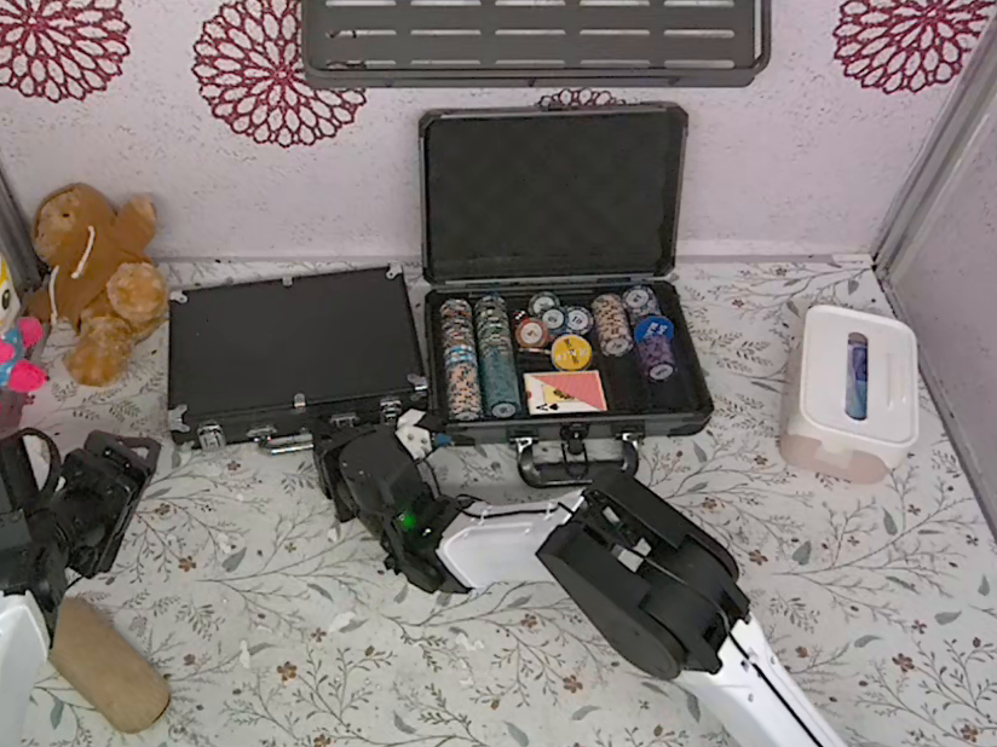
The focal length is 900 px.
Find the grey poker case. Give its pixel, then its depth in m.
(560, 328), 1.137 m
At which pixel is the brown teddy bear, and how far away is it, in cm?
(104, 287), 101.2 cm
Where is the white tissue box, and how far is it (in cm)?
(859, 412), 98.8 cm
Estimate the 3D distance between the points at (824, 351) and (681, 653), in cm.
56.1
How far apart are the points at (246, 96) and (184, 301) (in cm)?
26.1
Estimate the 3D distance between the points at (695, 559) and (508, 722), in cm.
31.9
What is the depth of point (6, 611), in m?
0.567
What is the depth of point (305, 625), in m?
0.914
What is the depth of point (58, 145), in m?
1.126
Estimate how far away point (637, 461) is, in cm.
101.5
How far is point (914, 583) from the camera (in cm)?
94.4
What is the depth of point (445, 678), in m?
0.883
